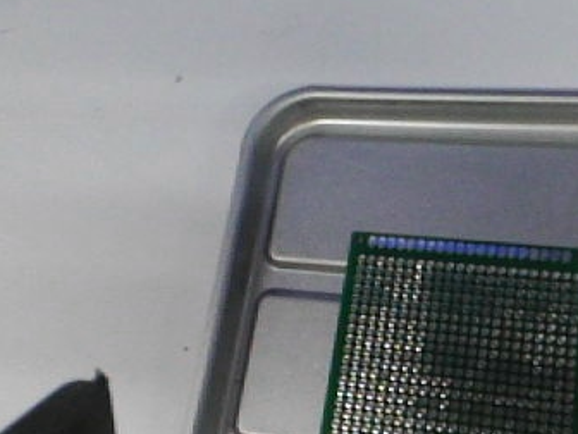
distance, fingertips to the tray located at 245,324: 0.102 metres
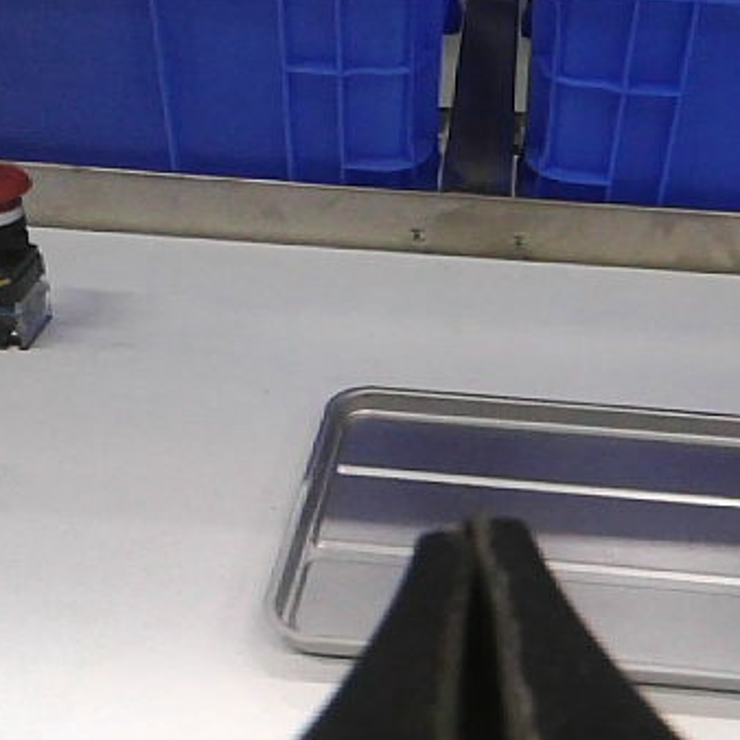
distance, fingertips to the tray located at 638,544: 0.275 metres
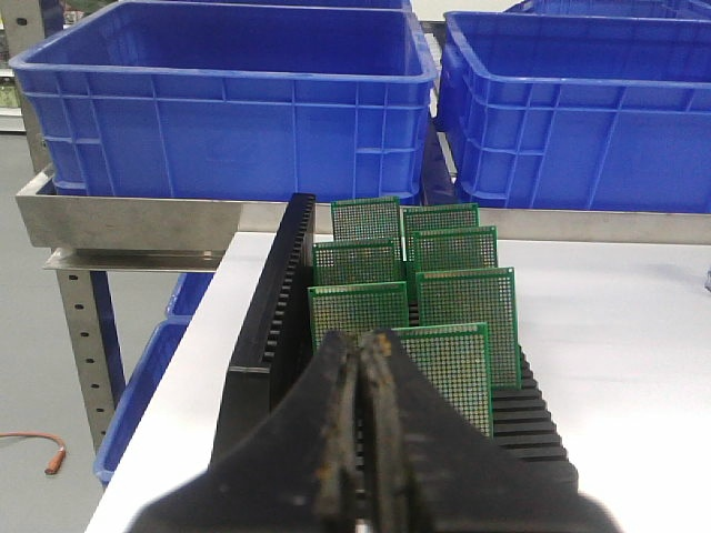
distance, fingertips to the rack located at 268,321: 0.179 metres
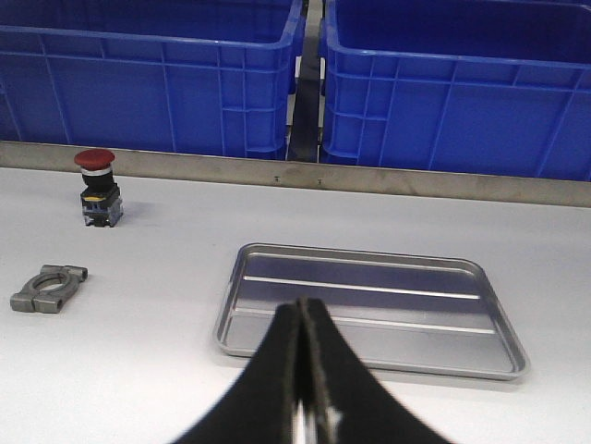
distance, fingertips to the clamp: 0.345 metres
